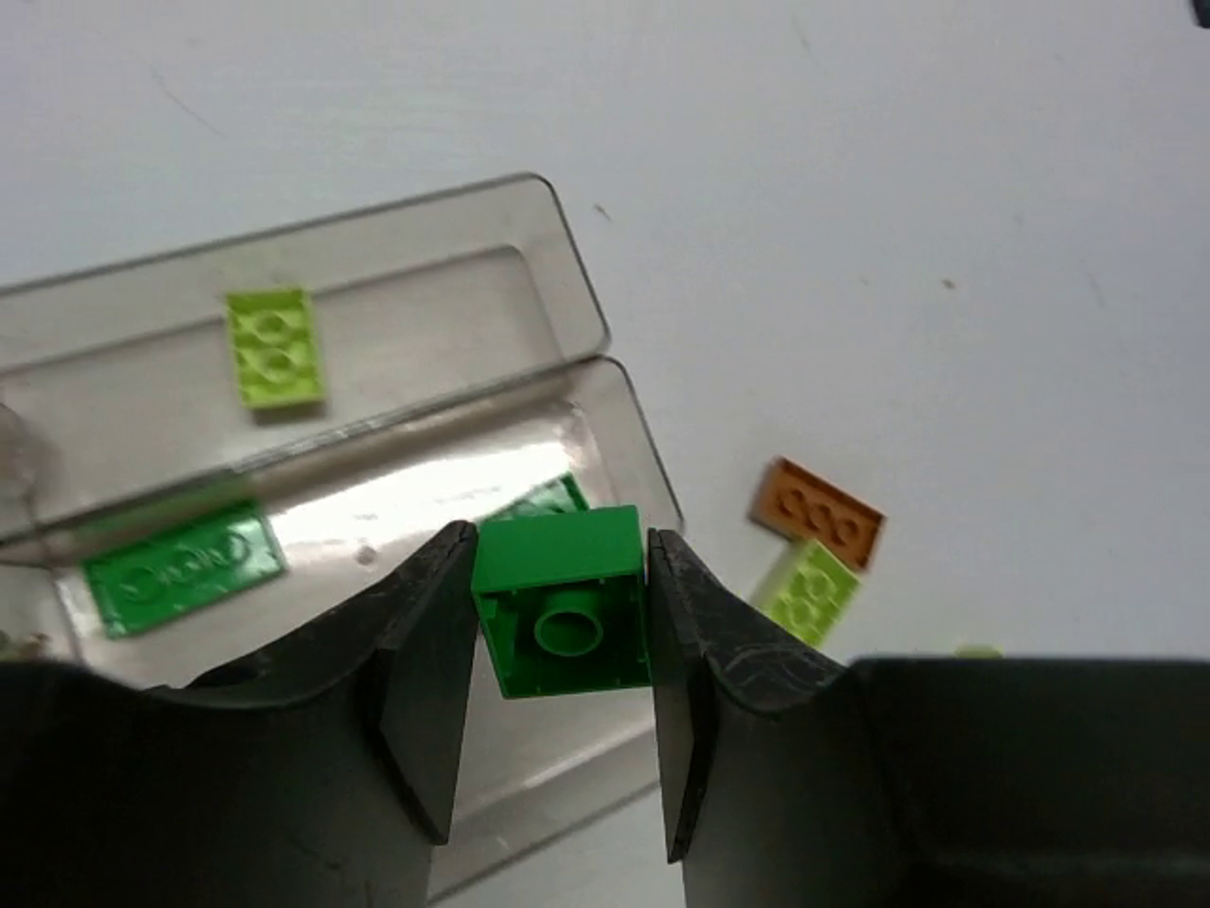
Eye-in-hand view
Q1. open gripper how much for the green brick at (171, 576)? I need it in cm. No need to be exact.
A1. 3

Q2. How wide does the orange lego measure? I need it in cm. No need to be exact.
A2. 3

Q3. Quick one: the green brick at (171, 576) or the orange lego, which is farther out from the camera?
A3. orange lego

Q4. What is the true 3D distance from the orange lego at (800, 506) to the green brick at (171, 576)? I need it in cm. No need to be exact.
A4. 27

